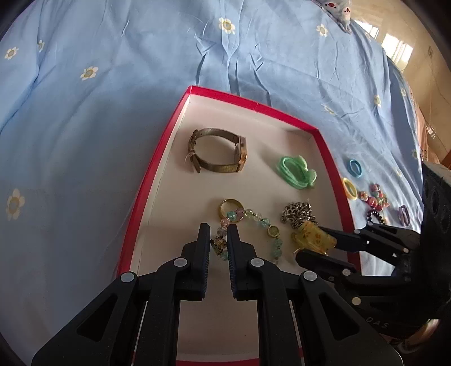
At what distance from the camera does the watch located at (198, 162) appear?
The watch located at (198, 162) sits about 16.3 cm away.
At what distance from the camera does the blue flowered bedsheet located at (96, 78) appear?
The blue flowered bedsheet located at (96, 78) sits about 24.4 cm away.
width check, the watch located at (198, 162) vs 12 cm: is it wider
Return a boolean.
False
